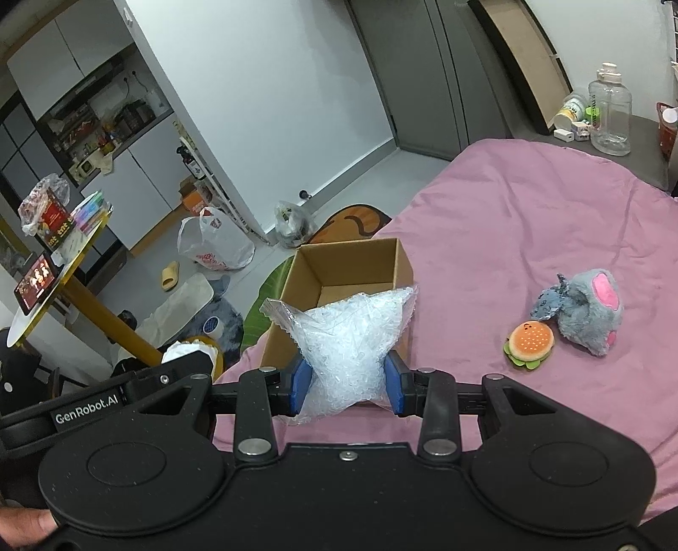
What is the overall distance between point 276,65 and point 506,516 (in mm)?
1461

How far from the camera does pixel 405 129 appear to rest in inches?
61.87

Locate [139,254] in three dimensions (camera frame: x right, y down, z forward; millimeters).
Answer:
(-1656, -199, 2106)

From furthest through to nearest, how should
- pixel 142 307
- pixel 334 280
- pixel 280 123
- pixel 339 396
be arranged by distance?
pixel 142 307 > pixel 280 123 > pixel 334 280 > pixel 339 396

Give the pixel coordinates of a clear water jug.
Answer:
(610, 115)

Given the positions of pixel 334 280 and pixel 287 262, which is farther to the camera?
pixel 287 262

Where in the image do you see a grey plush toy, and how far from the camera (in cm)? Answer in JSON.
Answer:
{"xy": [585, 314], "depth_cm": 28.1}

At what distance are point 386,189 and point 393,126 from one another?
44.6 cm

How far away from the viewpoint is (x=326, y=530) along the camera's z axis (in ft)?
0.12

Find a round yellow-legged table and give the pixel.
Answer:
[64, 271]

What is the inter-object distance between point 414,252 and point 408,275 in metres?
0.10

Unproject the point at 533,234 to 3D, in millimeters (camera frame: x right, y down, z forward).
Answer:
(293, -72, 439)

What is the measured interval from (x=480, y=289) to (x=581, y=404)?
216 mm

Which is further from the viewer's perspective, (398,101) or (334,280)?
(398,101)

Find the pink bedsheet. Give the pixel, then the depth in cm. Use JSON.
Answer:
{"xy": [530, 221], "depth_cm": 45.7}

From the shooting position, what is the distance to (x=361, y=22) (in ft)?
3.79

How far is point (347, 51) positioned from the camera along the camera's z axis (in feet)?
4.10

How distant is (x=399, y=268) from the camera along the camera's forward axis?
0.39m

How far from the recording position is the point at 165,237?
207.5cm

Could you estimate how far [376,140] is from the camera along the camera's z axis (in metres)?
1.62

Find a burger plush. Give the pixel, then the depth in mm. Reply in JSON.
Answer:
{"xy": [530, 341], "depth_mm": 322}

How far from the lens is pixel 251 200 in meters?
1.34
